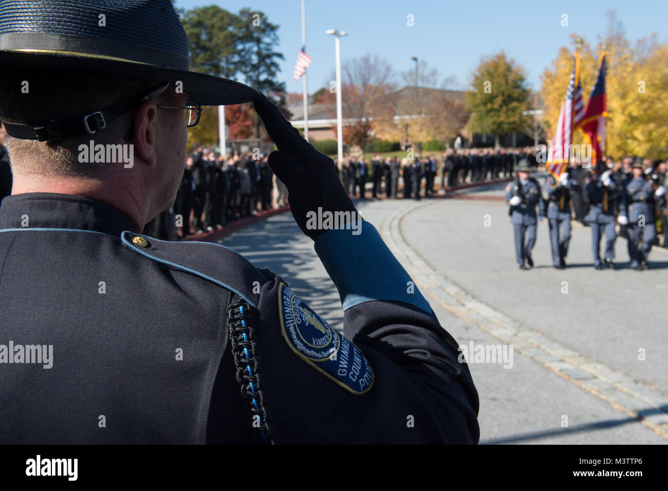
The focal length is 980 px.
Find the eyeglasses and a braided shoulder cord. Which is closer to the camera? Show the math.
Eyeglasses: pixel (188, 113), depth: about 123.4 cm
Braided shoulder cord: pixel (248, 368), depth: about 96.6 cm
Comparison: 96.6 < 123.4
Closer to the camera: braided shoulder cord
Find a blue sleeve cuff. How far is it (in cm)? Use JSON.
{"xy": [365, 268], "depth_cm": 115.6}
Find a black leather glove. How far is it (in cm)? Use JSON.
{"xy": [302, 170], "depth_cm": 116.8}
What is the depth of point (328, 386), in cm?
100.4
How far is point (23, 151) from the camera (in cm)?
106.6
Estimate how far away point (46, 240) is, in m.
1.023
